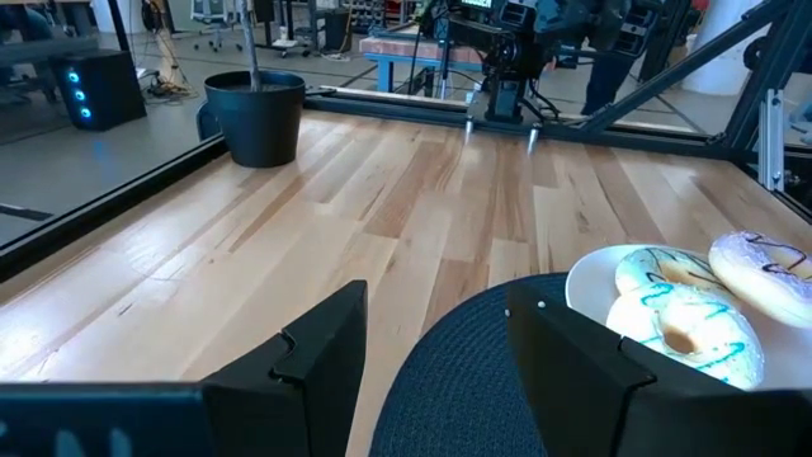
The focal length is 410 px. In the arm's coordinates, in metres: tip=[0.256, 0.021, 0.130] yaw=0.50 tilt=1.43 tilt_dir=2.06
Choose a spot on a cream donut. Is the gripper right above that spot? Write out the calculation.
Cream donut: pixel (763, 267)
Going straight down, the gripper lands: below the image
Offset right in the image ≈ 0.239 m
Offset up in the image ≈ 0.149 m
Image right, in the arm's axes = (cos(yaw), sin(yaw)) = (cos(0.50), sin(0.50)) = (0.878, 0.479)
Image up, in the arm's axes = (-sin(yaw), cos(yaw)) = (-0.479, 0.878)
Move = offset right × image right + offset up × image up = 0.239 × (0.878, 0.479) + 0.149 × (-0.479, 0.878) = (0.138, 0.245) m
Target = tip + move = (0.256, 0.021) + (0.138, 0.245) = (0.394, 0.266) m
Length of the move = √(0.138² + 0.245²) = 0.281 m
Lined up (within 0.02 m)? 0.281 ≥ 0.02, so no
